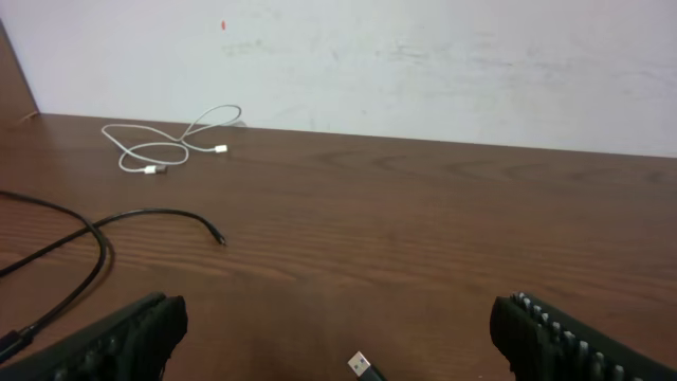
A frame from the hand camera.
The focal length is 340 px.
Query: Estimate the distance from the camera to the point at (340, 140).
Result: 23.2 inches.
Query: How far away from the viewer does the point at (194, 322) sit?
Result: 10.8 inches.
Query: Checking: how far is the point at (469, 197) from my camera right now?
Result: 18.2 inches.
Query: Please tell me the depth of the point at (570, 296) as seen from the camera.
Result: 12.7 inches.
Query: Say the depth of the point at (275, 41).
Result: 21.2 inches.
Query: 10 inches — is the point at (212, 131) closer than that to the camera? Reply YES or NO.
Result: NO.
Query: How far is the point at (289, 169) located from the point at (469, 197)?
Result: 9.9 inches.
Query: depth of the point at (289, 169)
Result: 19.4 inches.
